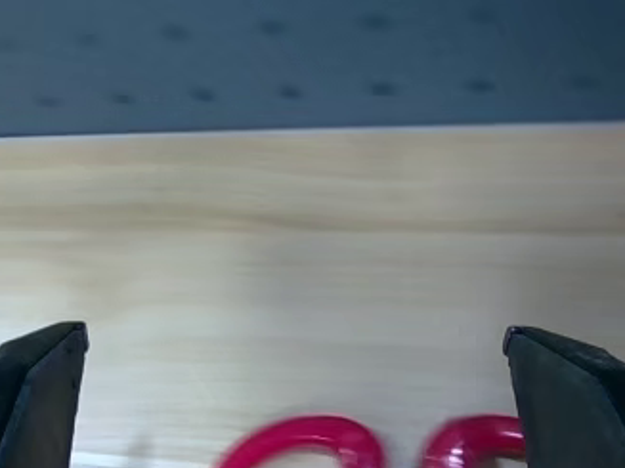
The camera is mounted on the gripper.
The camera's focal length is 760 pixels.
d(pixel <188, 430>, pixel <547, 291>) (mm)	91
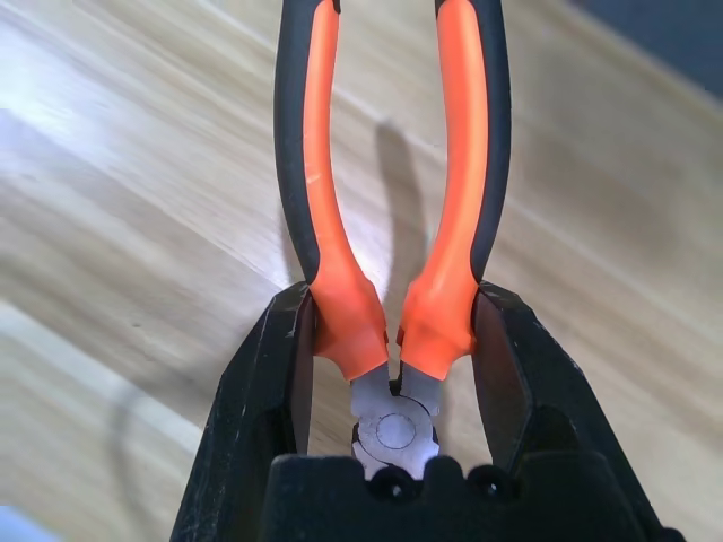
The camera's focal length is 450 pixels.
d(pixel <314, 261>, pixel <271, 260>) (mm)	59
